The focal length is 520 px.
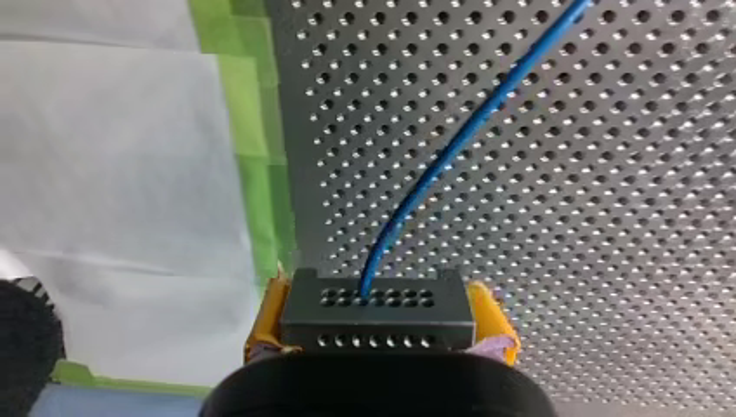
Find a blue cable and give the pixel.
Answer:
(464, 132)

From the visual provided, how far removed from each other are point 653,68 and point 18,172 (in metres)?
0.516

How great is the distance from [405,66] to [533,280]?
23.3 centimetres

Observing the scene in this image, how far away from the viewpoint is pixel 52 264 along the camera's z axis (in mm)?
559

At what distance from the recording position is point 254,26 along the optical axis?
34.6cm

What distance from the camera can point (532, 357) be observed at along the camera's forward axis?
0.540 meters

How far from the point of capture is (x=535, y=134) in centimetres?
37.5

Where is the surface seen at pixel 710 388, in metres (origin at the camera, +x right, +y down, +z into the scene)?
(0.353, 0.171, 0.542)

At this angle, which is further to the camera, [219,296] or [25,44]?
[219,296]

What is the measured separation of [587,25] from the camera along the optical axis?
32.4cm

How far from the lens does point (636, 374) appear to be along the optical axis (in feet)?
1.771

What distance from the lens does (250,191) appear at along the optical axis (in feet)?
1.437

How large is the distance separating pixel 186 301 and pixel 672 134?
0.468 m

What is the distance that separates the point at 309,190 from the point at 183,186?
0.368 feet

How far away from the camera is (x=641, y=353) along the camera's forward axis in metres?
0.518

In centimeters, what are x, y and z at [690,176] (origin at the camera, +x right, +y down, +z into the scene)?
(23.5, -3.4, 38.5)

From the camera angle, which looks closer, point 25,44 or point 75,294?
point 25,44

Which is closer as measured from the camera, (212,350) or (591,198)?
(591,198)

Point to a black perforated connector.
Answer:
(377,320)
